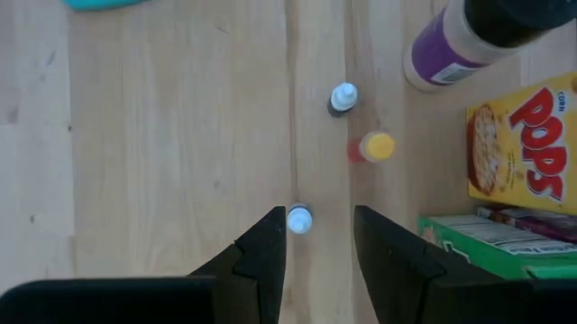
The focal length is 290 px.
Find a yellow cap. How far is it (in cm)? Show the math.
Location: (380, 148)
Opposite edges: (367, 139), (392, 152)
Size in pixels = √((392 - 367)² + (152 - 139)²) = 28 px
Physical size ≈ 1.6 cm
Depth = focal length · physical size / size in pixels = 290 · 1.6 / 28 = 16.6 cm
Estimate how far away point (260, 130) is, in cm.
23.9
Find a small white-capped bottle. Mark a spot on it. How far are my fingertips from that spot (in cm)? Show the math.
Where the fingertips would meet: at (318, 216), depth ≈ 11.0 cm
Small white-capped bottle: at (343, 95), depth ≈ 19.6 cm
Forward = object depth - fingertip depth = 19.6 - 11.0 = 8.6 cm
Right of the fingertips ≈ 2.5 cm
Down from the fingertips ≈ -6.6 cm
Total distance = √(forward² + right² + down²) = √(8.6² + 2.5² + (-6.6)²) = 11.1 cm
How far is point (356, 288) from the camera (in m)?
0.24
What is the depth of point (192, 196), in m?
0.24
